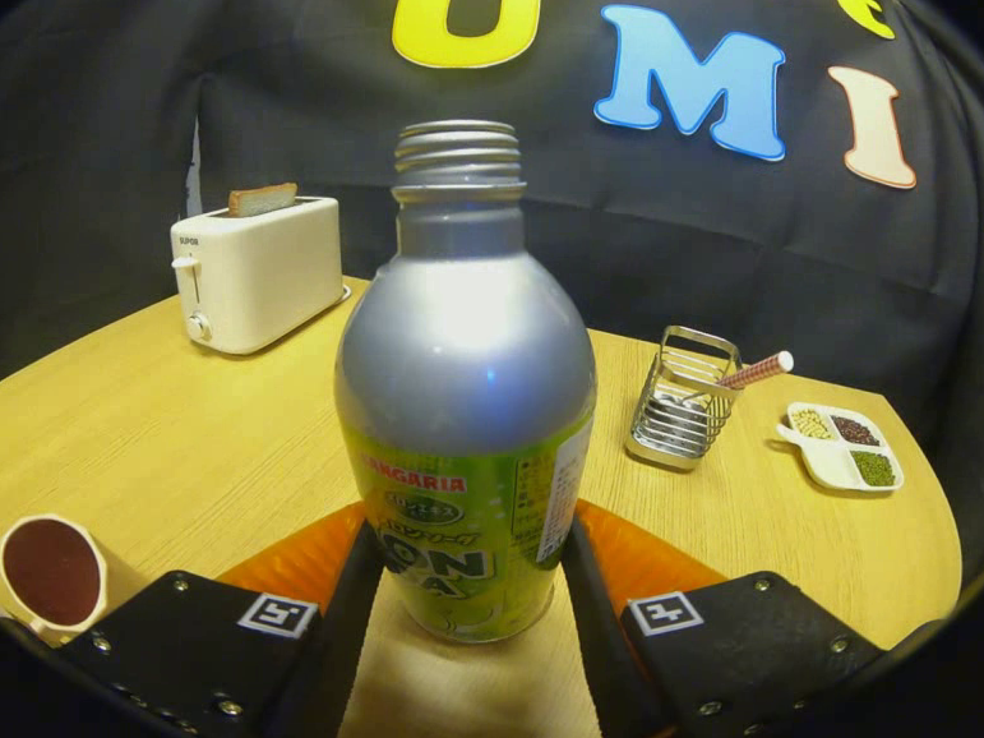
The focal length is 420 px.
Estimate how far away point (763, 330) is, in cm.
57.7
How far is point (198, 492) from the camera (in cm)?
25.0
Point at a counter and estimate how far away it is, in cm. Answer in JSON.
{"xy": [186, 439], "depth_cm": 29.9}
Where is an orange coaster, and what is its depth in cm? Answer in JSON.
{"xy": [640, 554], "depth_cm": 9.9}
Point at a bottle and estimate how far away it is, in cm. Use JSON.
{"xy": [465, 401], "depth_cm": 7.6}
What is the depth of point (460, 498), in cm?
8.4
